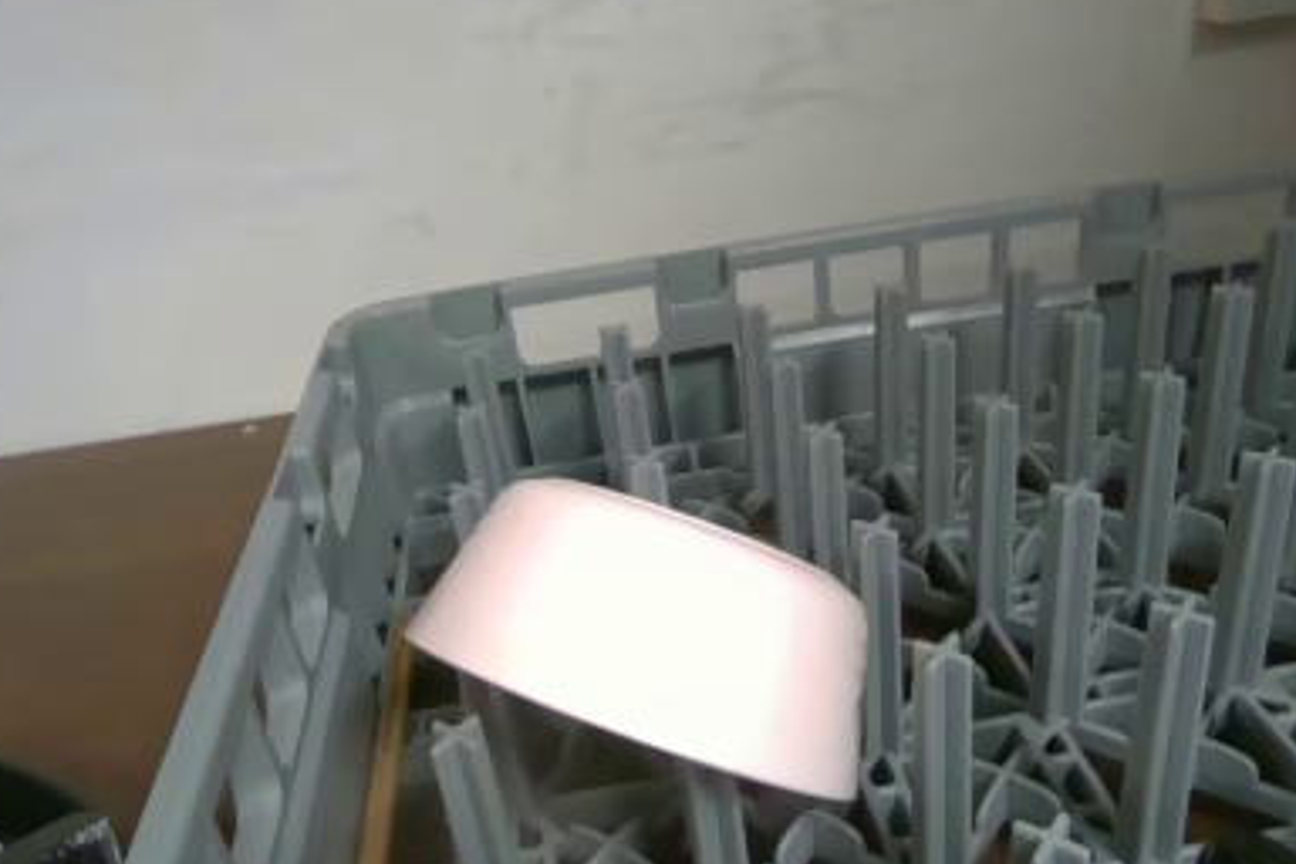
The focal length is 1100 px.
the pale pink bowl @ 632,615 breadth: 5.0 centimetres
